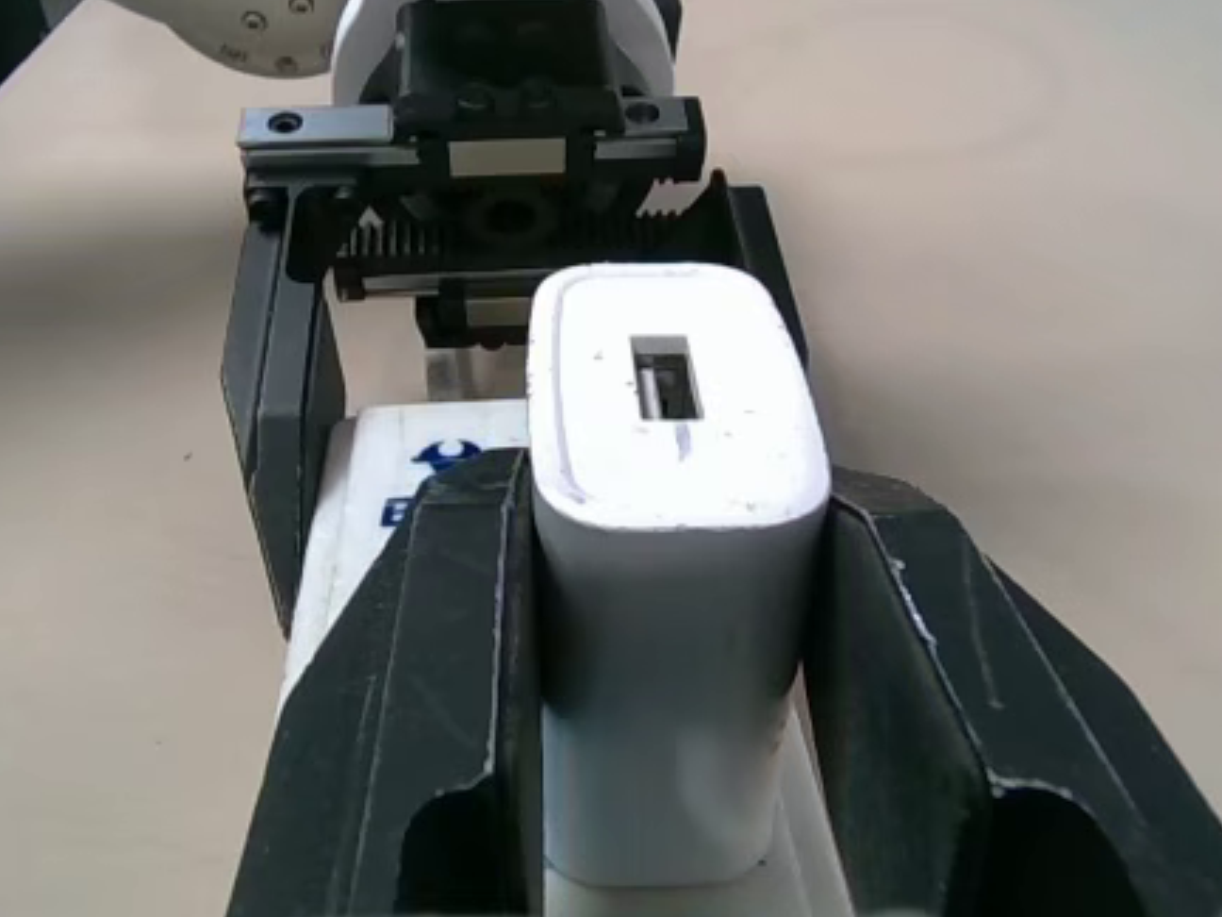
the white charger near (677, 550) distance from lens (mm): 80
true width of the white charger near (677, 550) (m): 0.019
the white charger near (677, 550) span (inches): 2.2
